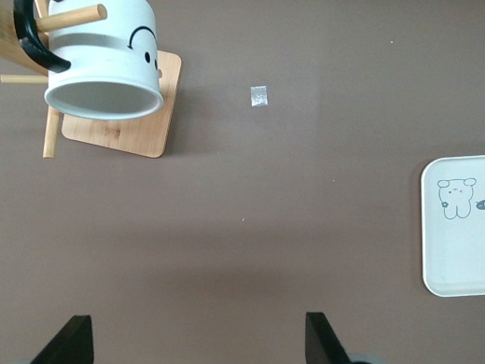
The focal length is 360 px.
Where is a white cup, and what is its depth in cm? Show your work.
Pixel: (102, 62)
Endpoints: (28, 54), (156, 42)
Apparent size = √((156 − 28)² + (54 − 42)²) = 129 px
Physical size ≈ 10.1 cm
Distance = focal length × physical size ÷ apparent size = 360 × 10.1 ÷ 129 = 28.2 cm
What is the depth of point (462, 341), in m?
0.578
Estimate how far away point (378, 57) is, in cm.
55.0
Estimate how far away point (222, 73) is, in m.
0.557
